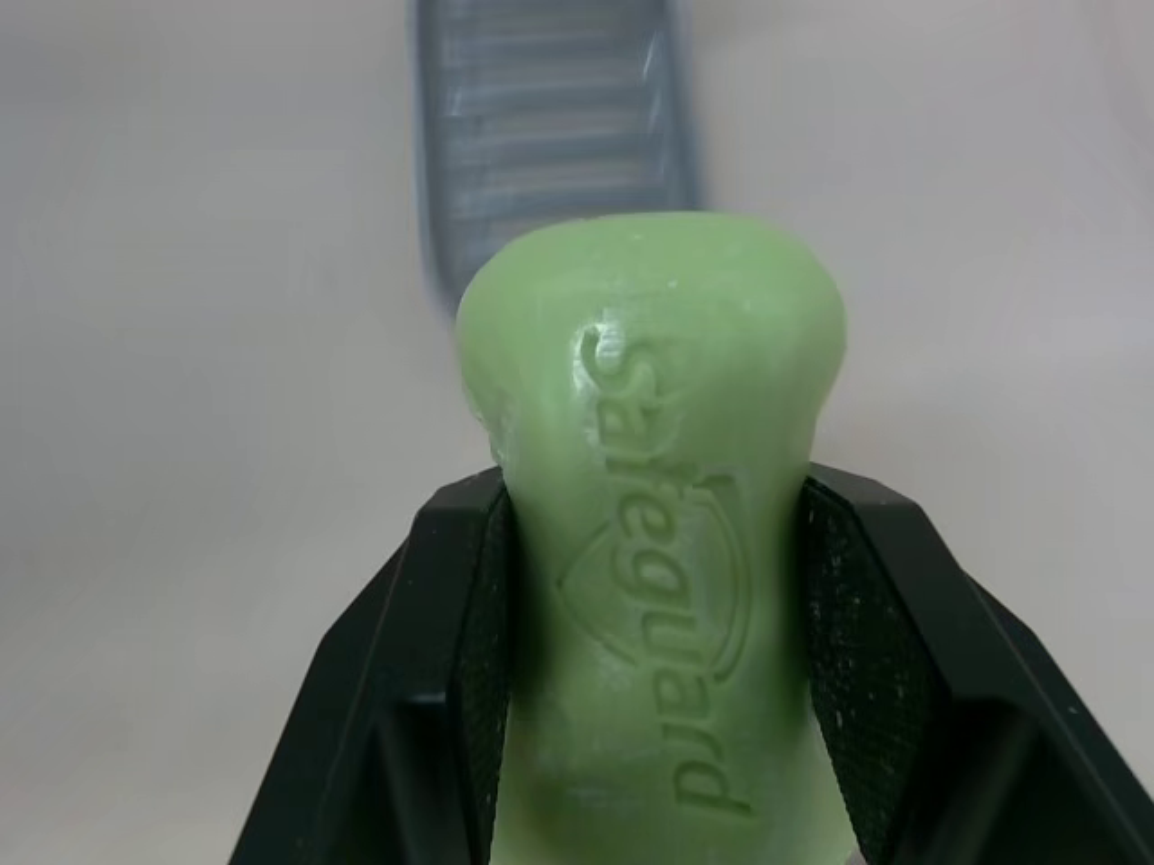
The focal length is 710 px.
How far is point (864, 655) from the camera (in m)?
0.067
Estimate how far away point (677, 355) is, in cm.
7.6
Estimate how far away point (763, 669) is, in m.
0.078
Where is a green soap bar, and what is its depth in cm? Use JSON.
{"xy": [651, 359], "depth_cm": 7.6}
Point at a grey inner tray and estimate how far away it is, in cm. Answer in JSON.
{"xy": [550, 100], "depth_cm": 14.7}
